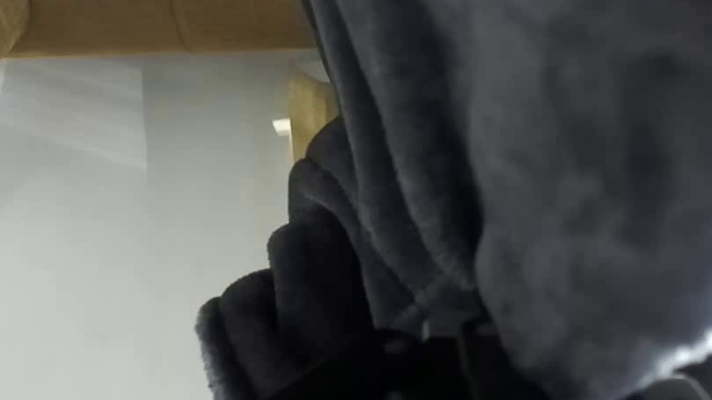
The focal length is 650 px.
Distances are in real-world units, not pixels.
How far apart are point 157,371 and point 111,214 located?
1.157 feet

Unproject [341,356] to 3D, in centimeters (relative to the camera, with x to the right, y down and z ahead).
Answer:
(-0.3, 2.9, 11.7)

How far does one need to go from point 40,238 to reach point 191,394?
0.48 meters

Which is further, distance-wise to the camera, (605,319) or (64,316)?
(64,316)

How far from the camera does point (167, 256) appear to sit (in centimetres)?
128.3

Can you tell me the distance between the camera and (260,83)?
139.6 centimetres

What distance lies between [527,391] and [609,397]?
0.50 inches

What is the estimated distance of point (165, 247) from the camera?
129.1 centimetres

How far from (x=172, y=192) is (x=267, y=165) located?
0.680 feet

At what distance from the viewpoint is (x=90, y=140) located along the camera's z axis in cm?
142.7

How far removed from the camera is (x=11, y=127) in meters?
1.46

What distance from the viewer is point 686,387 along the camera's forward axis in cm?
9.9

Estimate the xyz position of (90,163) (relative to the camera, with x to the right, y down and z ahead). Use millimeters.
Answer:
(-562, -75, 1402)

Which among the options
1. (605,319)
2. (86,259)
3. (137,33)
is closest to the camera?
(605,319)

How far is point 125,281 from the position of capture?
4.193 feet

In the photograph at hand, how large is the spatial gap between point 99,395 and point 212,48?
2.173 ft

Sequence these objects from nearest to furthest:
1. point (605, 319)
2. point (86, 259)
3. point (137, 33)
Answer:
point (605, 319) → point (137, 33) → point (86, 259)

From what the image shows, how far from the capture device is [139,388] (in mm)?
1185

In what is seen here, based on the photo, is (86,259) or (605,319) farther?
(86,259)

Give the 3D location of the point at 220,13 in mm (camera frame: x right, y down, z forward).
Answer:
(-215, -297, 1058)

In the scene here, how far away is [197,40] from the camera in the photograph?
3.646 ft

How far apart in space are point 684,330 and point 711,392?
1.09 inches
